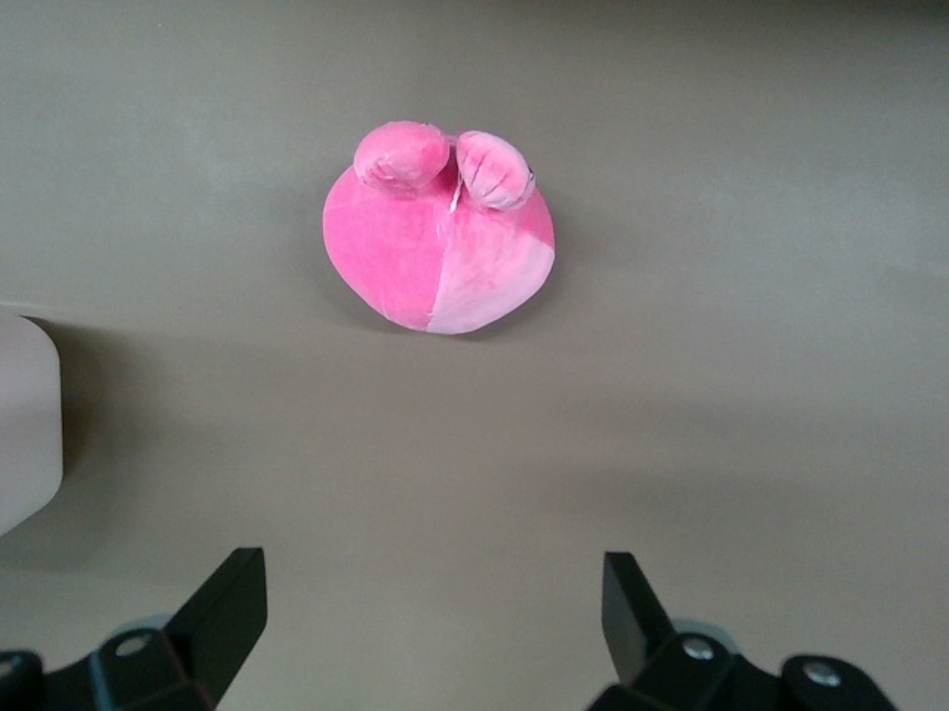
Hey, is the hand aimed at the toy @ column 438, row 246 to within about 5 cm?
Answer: no
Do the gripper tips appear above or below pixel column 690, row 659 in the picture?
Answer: above
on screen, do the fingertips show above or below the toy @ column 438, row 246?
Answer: below
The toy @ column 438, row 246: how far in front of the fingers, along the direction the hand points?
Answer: 9.5 in
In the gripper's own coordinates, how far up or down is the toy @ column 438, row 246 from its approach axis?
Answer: 4.3 in up
